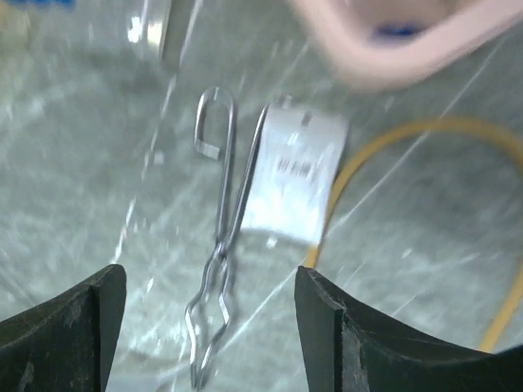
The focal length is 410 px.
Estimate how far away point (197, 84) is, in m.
0.323
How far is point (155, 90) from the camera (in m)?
0.331
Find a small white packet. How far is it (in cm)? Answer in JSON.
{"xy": [303, 137], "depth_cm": 29.9}
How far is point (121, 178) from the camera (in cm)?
34.0
